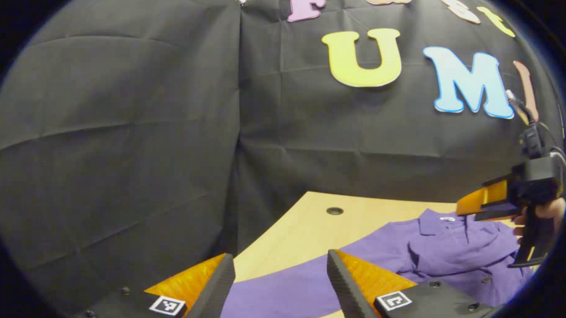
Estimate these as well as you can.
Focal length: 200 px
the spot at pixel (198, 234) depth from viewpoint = 0.851 m.
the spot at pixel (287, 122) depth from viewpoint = 0.952 m.
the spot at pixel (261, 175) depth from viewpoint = 1.065 m.
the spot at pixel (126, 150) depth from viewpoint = 0.571 m.
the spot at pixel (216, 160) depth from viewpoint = 0.990 m.
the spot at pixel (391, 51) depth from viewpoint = 0.649 m.
